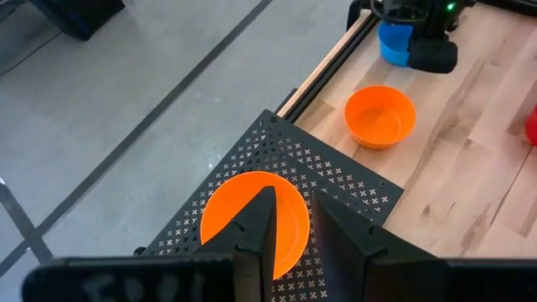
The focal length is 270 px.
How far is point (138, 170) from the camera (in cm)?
155.9
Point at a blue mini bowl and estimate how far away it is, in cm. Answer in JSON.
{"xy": [394, 33], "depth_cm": 56.6}
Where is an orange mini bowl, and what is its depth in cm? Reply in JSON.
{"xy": [379, 107], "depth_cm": 50.9}
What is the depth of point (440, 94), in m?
0.51
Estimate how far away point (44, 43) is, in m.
2.25
